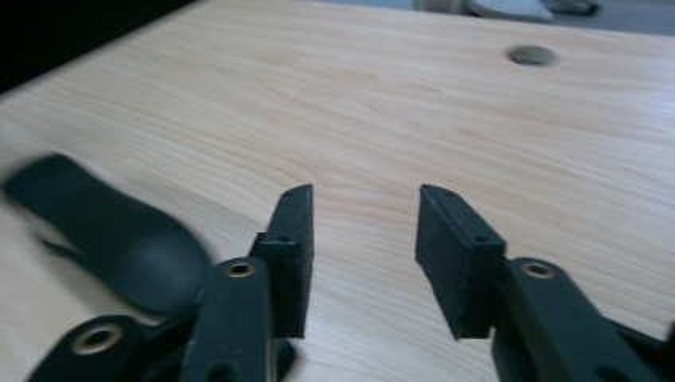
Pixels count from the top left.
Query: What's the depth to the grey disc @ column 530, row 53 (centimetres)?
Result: 37.3 cm
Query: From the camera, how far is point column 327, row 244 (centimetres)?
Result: 22.8 cm
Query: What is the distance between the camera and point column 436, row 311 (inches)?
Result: 7.5 in
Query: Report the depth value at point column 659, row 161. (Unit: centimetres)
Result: 24.8 cm
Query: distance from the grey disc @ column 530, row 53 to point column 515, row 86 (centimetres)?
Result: 7.5 cm
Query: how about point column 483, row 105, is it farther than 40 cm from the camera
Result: No
